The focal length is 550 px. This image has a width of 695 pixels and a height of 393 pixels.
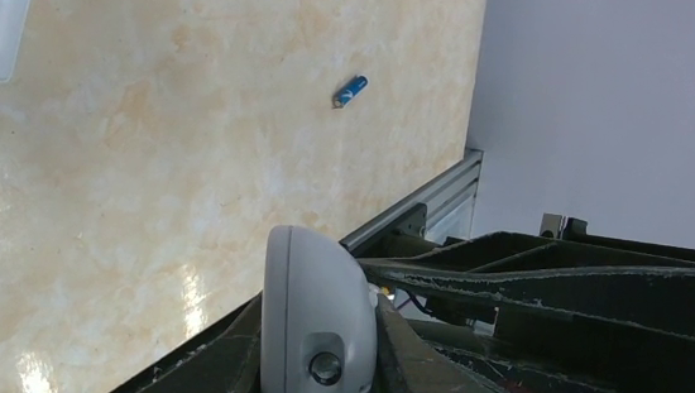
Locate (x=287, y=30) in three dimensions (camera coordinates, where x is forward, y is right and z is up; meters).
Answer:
(0.401, -0.044, 0.119)

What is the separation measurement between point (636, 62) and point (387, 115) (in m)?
0.365

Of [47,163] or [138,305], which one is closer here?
[47,163]

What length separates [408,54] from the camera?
578mm

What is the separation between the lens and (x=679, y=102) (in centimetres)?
70.4

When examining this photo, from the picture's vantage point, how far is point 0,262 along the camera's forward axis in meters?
0.255

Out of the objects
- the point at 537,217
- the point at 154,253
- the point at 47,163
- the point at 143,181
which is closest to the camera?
the point at 47,163

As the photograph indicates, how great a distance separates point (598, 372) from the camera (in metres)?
0.185

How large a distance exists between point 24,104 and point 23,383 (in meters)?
0.149

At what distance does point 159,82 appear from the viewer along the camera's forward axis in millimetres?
314

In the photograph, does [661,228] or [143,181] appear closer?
[143,181]

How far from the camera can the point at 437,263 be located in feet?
0.667

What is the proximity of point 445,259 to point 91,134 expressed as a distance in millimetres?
196

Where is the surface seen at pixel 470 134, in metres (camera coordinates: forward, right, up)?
(0.871, 0.191, 0.095)

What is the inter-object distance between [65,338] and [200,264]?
105mm

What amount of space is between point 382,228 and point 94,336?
0.362m

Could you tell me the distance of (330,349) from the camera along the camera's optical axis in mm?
88

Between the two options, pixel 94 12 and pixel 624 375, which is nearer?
pixel 624 375

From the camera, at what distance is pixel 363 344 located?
9.0 cm

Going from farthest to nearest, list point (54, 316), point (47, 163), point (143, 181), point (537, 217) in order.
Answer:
1. point (537, 217)
2. point (143, 181)
3. point (54, 316)
4. point (47, 163)

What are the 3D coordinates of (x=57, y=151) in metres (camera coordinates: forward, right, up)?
(0.268, -0.146, 0.023)

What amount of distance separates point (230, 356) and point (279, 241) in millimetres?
23

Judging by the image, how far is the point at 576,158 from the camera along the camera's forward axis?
79.0 cm
